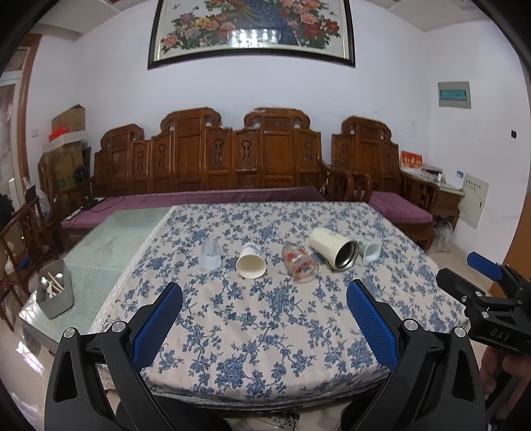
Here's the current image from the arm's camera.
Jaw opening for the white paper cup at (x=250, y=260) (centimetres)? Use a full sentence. The true width of the white paper cup at (x=250, y=260) is 7.3 centimetres.
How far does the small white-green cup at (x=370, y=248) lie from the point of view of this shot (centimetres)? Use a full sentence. The camera is separated from the small white-green cup at (x=370, y=248) by 53.9 centimetres.
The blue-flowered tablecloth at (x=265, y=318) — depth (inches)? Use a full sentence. Relative to the camera, the blue-flowered tablecloth at (x=265, y=318) sits at a depth of 15.1 inches.
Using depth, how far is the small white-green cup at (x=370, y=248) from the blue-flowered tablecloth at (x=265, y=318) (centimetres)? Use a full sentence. The vector from the small white-green cup at (x=370, y=248) to the blue-flowered tablecloth at (x=265, y=318) has a length of 36.5 centimetres.
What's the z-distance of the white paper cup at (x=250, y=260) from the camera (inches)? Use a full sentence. The estimated depth of the white paper cup at (x=250, y=260) from the camera is 19.1 inches.
